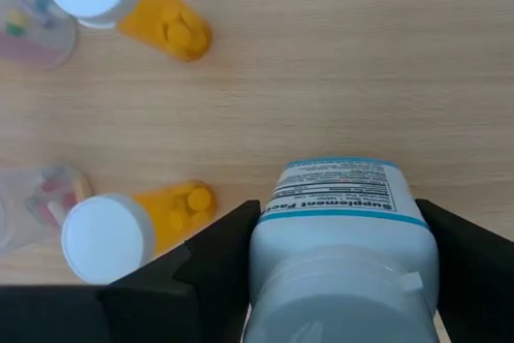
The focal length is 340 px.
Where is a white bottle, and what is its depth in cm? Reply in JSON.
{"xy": [344, 276], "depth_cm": 6.6}
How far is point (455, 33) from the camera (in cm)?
13.7
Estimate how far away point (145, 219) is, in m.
0.096
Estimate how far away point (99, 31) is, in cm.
15.6
